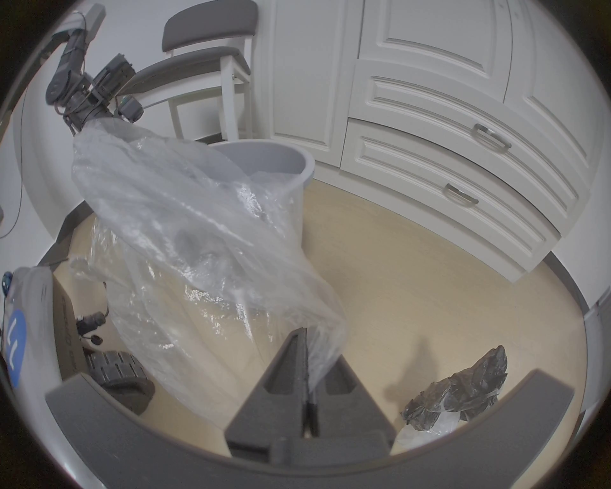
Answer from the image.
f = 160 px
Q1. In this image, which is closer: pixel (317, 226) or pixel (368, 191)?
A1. pixel (317, 226)

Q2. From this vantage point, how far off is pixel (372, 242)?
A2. roughly 430 millimeters

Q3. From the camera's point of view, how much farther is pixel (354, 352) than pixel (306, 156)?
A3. roughly 61 millimeters

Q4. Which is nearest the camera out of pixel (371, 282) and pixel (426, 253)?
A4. pixel (371, 282)

